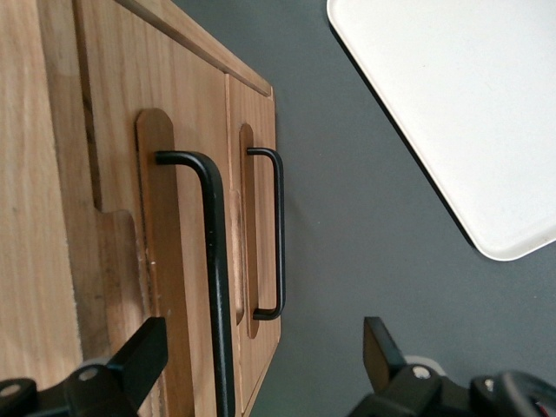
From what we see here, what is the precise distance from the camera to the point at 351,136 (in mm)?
414

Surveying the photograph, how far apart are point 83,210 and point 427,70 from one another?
0.388 meters

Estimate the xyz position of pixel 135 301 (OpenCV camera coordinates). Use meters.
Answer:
(-0.069, 0.043, 0.156)

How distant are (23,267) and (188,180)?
9.6 centimetres

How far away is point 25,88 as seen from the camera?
0.112 m

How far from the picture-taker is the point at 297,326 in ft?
1.548

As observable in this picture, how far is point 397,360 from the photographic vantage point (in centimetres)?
10.5

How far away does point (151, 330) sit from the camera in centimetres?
12.8

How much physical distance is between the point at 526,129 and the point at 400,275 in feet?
0.729

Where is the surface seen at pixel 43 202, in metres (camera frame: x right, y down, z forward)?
(-0.085, -0.002, 0.118)

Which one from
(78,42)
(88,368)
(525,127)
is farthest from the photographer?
(525,127)

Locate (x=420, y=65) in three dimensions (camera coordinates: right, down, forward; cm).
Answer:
(16.0, -16.5, 38.3)

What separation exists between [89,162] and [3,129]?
28 millimetres

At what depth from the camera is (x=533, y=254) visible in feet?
1.283

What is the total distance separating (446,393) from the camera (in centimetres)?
9.3

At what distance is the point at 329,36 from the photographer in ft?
1.309

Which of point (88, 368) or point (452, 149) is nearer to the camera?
point (88, 368)

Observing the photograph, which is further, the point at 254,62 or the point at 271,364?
the point at 271,364

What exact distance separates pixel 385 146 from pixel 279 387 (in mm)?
377

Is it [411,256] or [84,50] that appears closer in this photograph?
[84,50]

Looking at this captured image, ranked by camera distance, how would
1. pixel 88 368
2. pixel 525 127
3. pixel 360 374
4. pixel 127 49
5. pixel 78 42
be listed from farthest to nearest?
pixel 360 374 → pixel 525 127 → pixel 127 49 → pixel 78 42 → pixel 88 368

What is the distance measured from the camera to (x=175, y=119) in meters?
0.193

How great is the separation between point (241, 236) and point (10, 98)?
20.5cm
